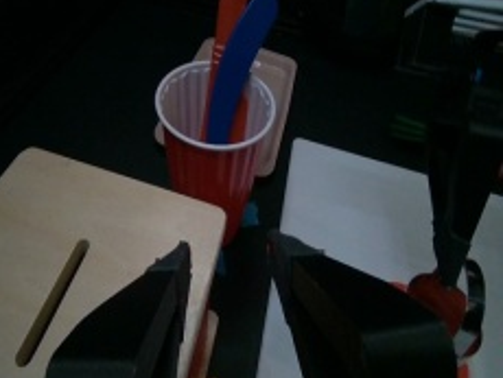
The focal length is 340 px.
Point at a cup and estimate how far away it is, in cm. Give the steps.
Pixel: (221, 175)
Endpoints: (164, 135), (256, 165)
Size in the image = sqrt((256 - 164)^2 + (165 - 135)^2) = 97 px
True size ≈ 7.3 cm
Distance = focal length * true size / size in the image = 340 * 7.3 / 97 = 25.6 cm
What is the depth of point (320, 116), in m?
0.455
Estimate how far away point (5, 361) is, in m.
0.157
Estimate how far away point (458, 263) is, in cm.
22.5
